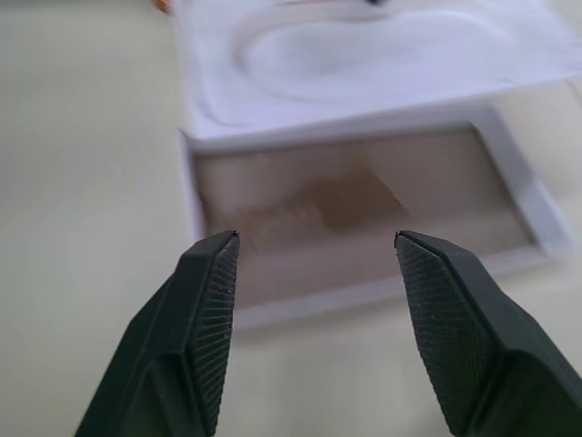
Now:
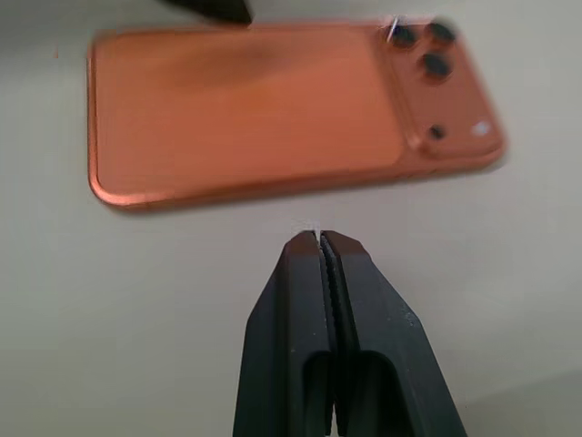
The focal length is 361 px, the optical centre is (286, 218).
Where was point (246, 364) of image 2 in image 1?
on the gripper
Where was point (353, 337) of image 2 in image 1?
on the gripper
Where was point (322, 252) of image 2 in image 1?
on the gripper
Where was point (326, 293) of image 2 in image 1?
on the gripper
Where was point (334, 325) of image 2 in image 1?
on the gripper
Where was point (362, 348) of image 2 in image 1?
on the gripper
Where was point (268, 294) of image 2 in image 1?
on the gripper
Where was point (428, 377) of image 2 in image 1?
on the gripper
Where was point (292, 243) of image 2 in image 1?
on the gripper
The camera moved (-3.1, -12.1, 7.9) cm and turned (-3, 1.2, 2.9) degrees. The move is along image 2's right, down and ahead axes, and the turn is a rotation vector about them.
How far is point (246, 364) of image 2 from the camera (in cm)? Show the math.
Same point in image 1: it moves with the camera, so can't triangulate
Depth by eye ~ 6.1 cm
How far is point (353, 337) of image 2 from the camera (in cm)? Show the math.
Same point in image 1: it moves with the camera, so can't triangulate
Depth by eye ~ 6.0 cm
